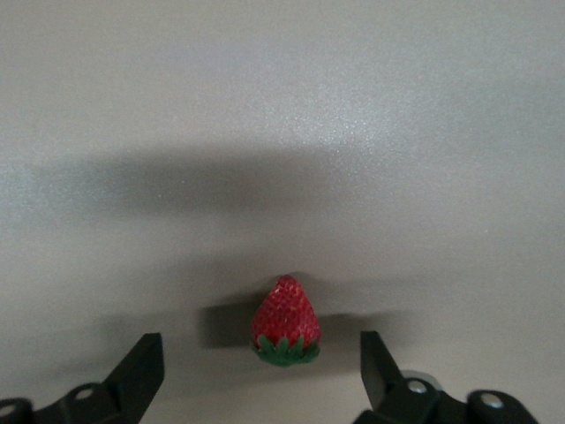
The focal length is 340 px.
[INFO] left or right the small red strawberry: Right.
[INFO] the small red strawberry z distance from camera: 13.8 cm.
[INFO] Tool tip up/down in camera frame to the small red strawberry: Up.
